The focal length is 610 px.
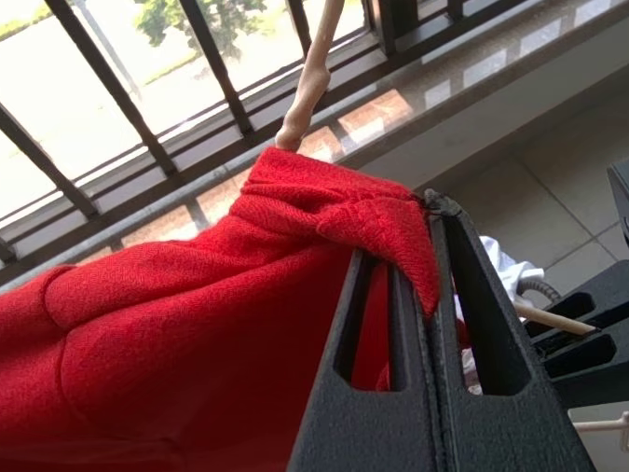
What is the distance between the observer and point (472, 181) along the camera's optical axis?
1179 mm

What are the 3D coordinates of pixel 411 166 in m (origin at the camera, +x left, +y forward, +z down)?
(-0.170, 1.047, -0.121)

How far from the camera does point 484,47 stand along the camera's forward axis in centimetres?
99.3

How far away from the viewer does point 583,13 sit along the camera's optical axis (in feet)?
3.235

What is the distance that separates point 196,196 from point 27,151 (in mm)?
244

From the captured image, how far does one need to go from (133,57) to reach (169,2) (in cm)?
8.7

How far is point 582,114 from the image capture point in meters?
1.197

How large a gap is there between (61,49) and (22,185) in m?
0.227

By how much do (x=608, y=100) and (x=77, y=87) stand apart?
996 mm

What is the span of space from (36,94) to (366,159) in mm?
473

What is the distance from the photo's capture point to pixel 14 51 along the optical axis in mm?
731

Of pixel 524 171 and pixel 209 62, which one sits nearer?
pixel 209 62

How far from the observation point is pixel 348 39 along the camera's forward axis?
992 millimetres

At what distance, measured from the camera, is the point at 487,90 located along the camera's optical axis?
0.990 m

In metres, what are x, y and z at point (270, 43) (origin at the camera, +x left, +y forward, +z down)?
(0.064, 0.913, -0.288)

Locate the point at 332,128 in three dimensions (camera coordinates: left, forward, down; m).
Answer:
(-0.030, 0.968, -0.172)

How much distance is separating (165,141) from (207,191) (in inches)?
3.88

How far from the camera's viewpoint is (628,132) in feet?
3.801

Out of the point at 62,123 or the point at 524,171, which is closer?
the point at 62,123

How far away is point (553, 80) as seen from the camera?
1059mm
